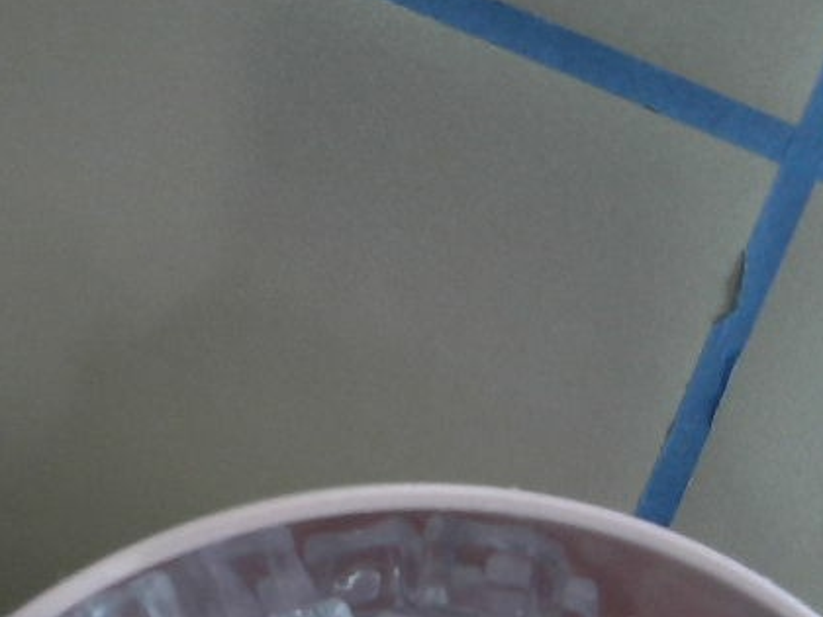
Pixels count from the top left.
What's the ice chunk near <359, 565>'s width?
22 mm
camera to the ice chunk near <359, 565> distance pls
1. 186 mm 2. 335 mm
1
